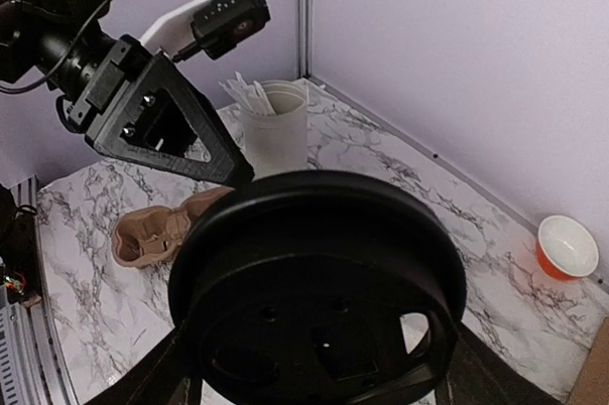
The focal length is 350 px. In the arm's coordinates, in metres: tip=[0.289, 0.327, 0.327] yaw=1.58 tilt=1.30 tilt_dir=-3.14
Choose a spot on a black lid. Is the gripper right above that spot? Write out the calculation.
Black lid: at (318, 287)
Spot straight below the gripper: (317, 339)
Error right in the picture ≈ 0.000 m
Error up in the picture ≈ 0.001 m
Picture right, in the arm's axes = (cos(yaw), sin(yaw)) = (cos(1.58), sin(1.58)) = (-0.009, 1.000)
Picture up, in the arm's axes = (-sin(yaw), cos(yaw)) = (-1.000, -0.009)
Move = error right × picture right + error up × picture up = 0.000 × (-0.009, 1.000) + 0.001 × (-1.000, -0.009) = (-0.001, 0.000) m
Target = tip + move = (0.289, 0.327) + (-0.001, 0.000) = (0.288, 0.327) m
Length of the move = √((-0.001)² + 0.000²) = 0.001 m
Lined up (within 0.02 m)? 0.001 < 0.02, so yes
